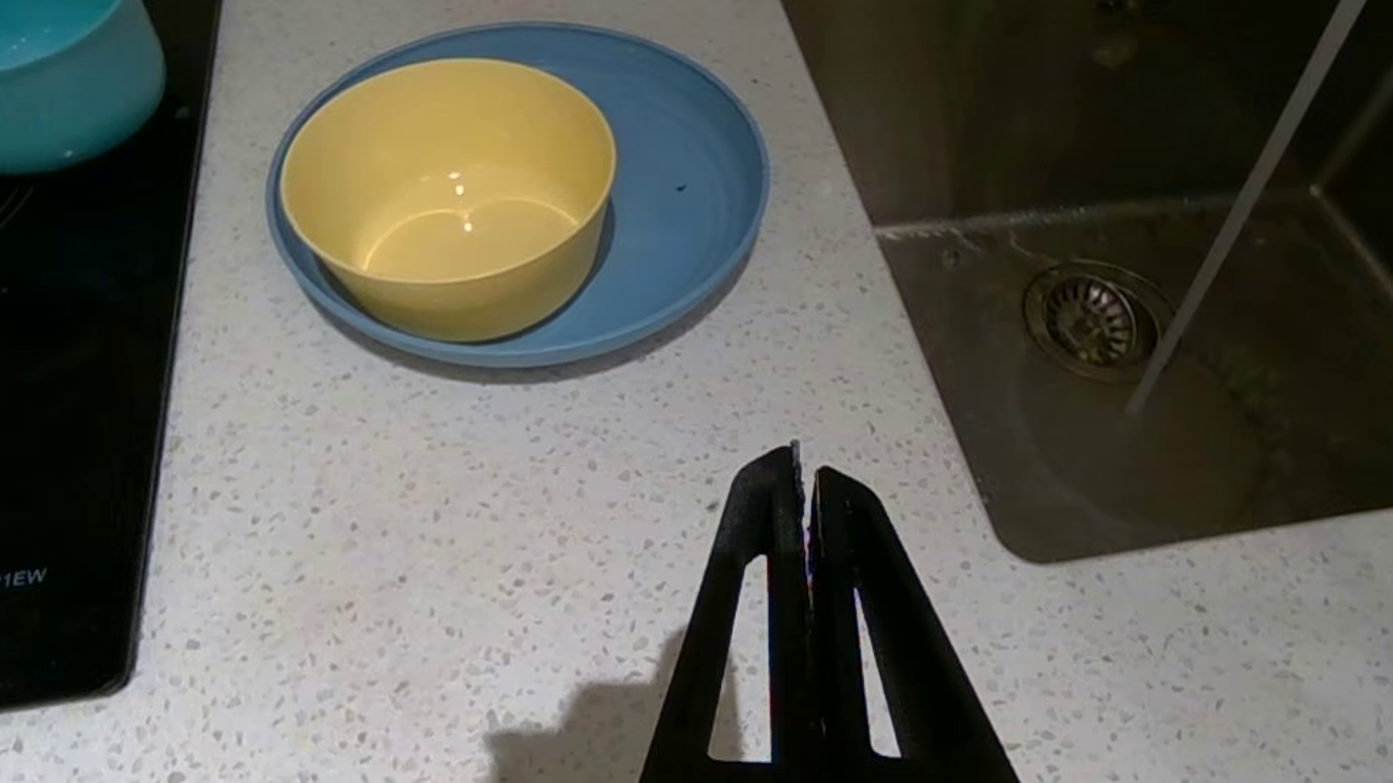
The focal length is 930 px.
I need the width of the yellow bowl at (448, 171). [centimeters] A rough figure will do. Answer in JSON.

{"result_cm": 12}

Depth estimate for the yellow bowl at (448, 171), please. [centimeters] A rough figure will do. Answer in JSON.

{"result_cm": 37}

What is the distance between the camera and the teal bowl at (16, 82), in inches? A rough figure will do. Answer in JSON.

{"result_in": 13}

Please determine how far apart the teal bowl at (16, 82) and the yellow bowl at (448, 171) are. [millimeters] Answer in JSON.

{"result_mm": 155}

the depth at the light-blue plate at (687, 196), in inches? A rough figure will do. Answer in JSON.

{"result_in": 15}

